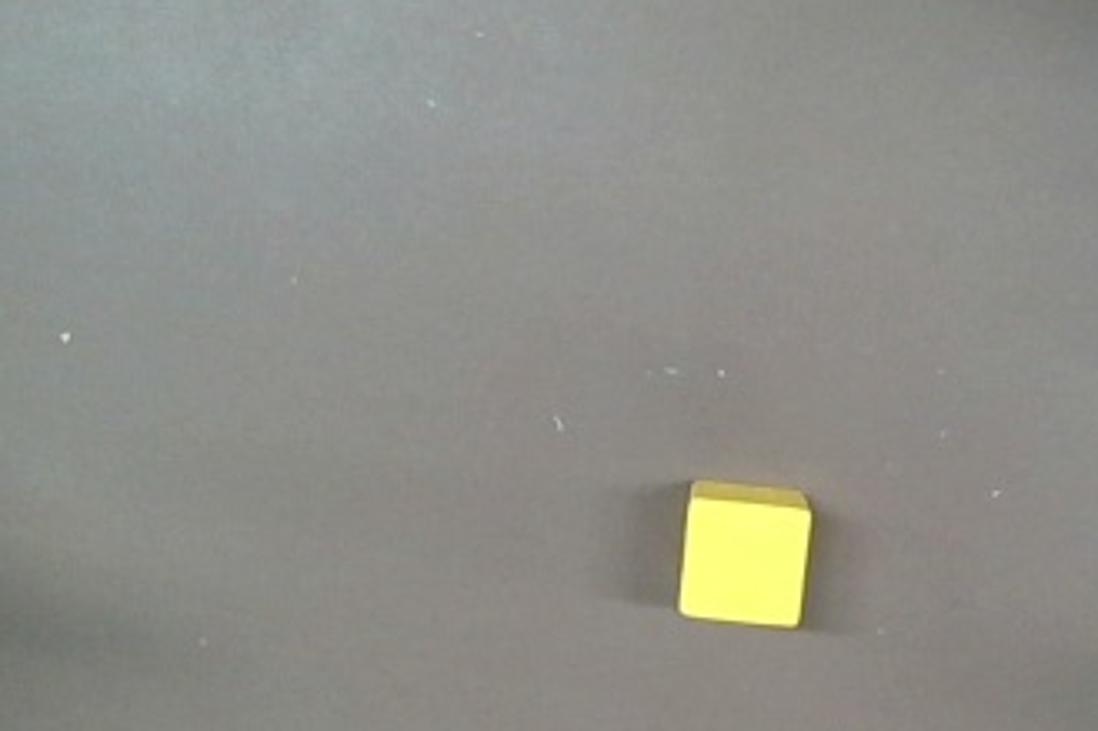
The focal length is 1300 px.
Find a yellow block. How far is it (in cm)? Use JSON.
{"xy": [745, 532], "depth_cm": 52.6}
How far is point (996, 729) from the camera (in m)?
0.59
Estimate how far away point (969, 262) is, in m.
0.55
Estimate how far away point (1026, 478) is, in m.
0.57
